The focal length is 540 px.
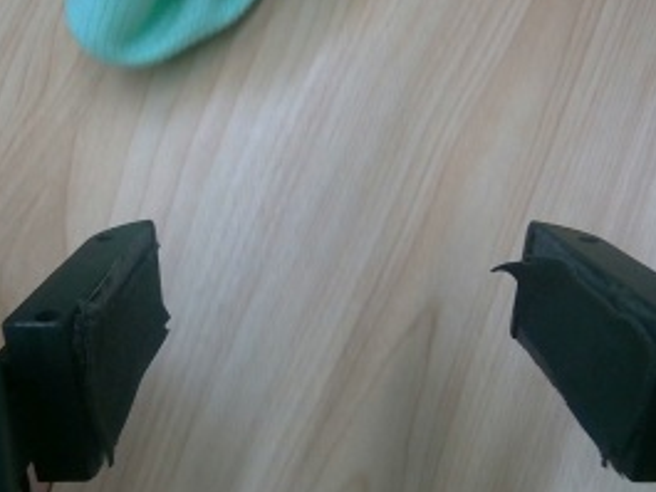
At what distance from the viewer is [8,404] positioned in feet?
0.208

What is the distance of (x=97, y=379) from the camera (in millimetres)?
73

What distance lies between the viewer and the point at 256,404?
0.488 ft

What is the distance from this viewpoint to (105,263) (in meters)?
0.084

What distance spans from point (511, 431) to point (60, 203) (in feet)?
0.508

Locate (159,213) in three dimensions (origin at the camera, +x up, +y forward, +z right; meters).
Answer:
(0.010, 0.170, -0.054)

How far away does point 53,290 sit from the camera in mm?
75

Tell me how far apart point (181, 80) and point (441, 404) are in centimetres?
13.3

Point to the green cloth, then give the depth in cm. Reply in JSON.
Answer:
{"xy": [159, 11], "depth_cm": 17.0}

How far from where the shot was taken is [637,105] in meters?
0.157

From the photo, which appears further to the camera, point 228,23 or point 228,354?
point 228,23

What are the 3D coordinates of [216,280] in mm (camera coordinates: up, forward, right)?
(-10, 161, -34)

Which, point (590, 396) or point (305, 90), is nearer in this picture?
point (590, 396)

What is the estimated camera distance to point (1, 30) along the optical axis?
203mm

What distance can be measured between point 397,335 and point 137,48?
4.75 inches

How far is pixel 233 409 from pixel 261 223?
0.055m

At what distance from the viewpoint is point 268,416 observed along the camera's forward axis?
0.483 ft

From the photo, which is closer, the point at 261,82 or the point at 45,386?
the point at 45,386
